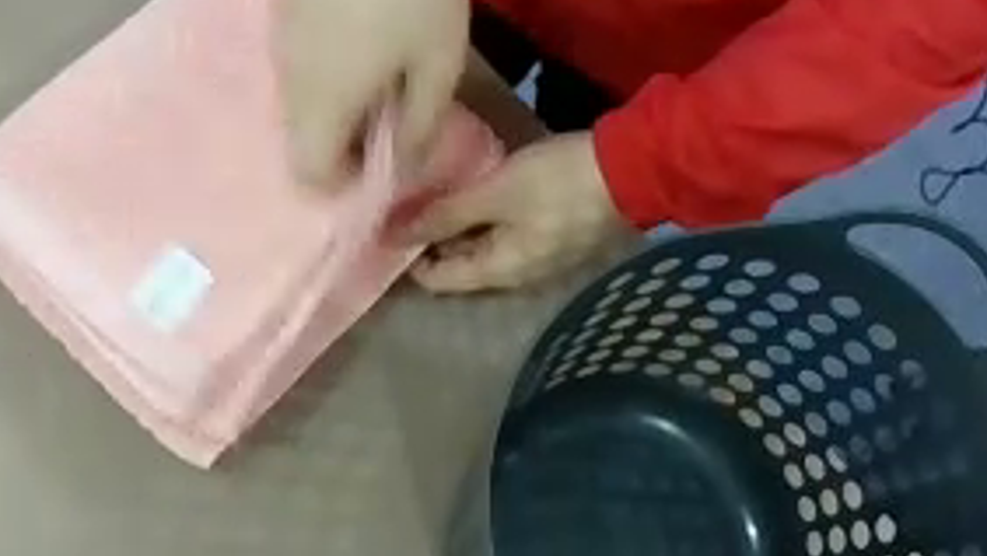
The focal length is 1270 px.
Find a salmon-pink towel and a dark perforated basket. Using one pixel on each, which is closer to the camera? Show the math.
Salmon-pink towel: at (183, 236), depth ≈ 61.2 cm
Dark perforated basket: at (747, 526), depth ≈ 70.5 cm
Comparison: 61.2 < 70.5
Closer to the camera: salmon-pink towel
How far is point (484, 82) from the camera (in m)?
0.75
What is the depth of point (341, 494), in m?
0.67
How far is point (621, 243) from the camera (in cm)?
73.5
